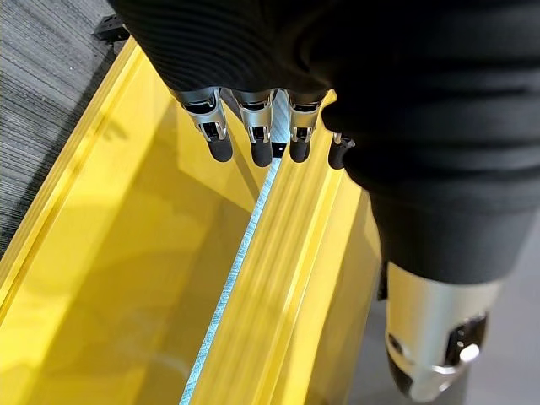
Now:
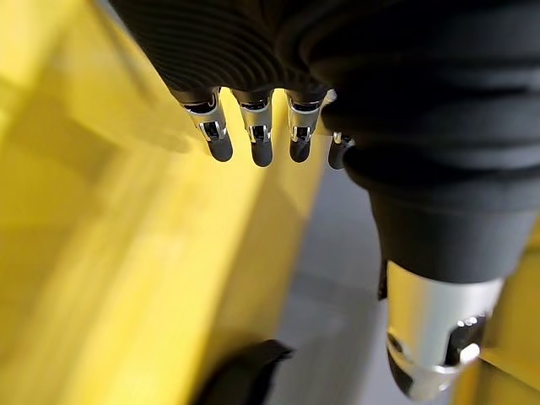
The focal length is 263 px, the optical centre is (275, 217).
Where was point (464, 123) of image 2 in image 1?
on the gripper
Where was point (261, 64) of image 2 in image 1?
on the gripper
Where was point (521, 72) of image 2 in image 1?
on the gripper
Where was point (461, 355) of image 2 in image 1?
on the gripper
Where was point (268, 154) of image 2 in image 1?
on the gripper
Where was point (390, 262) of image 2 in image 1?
on the gripper
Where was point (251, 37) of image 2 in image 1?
on the gripper
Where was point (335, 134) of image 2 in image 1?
on the gripper
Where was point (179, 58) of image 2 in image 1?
on the gripper
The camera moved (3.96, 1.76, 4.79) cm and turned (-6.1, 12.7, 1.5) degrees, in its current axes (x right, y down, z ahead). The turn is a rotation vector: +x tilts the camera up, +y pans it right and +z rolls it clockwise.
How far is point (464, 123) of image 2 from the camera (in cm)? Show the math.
Same point in image 1: it moves with the camera, so can't triangulate
Depth ≈ 4.5 cm
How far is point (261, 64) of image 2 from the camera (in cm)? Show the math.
Same point in image 1: it moves with the camera, so can't triangulate
Depth ≈ 7.9 cm
